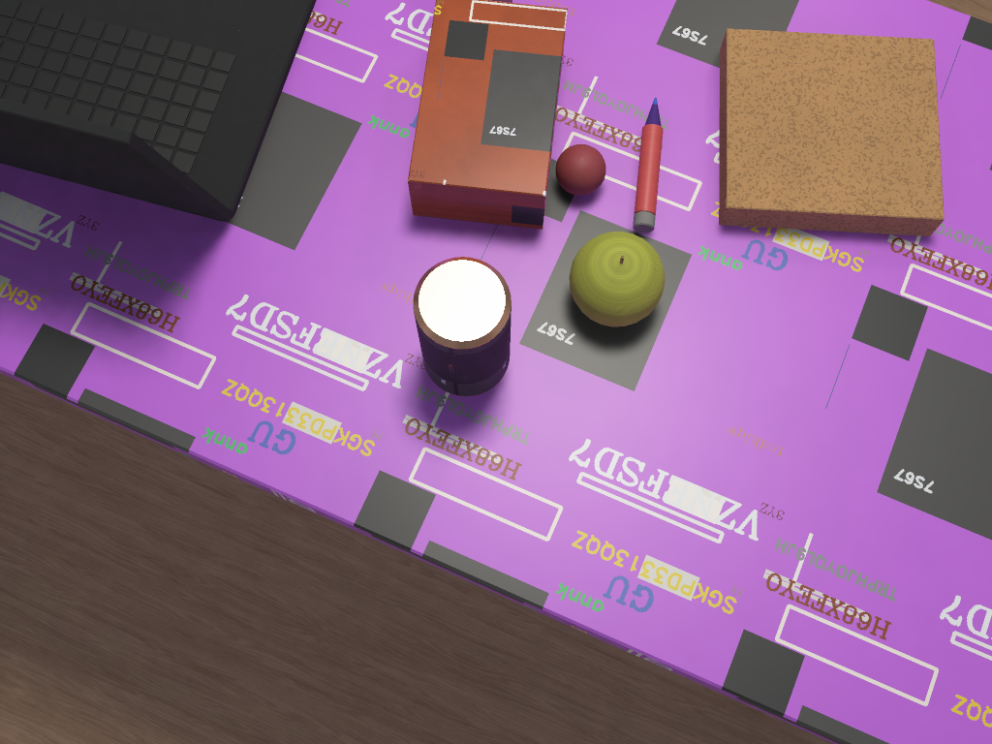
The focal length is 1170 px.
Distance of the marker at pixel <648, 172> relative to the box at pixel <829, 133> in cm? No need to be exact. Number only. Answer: 14
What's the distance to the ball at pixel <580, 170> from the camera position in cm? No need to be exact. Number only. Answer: 91
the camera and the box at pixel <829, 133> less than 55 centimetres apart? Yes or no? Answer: No
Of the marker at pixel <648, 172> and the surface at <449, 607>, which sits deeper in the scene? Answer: surface at <449, 607>
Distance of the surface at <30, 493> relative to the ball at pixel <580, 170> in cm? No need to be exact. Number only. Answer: 126
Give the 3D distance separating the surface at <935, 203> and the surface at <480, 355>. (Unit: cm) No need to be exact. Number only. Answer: 38
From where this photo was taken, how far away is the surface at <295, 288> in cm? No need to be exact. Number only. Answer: 92
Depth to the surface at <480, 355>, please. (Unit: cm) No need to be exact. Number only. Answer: 80
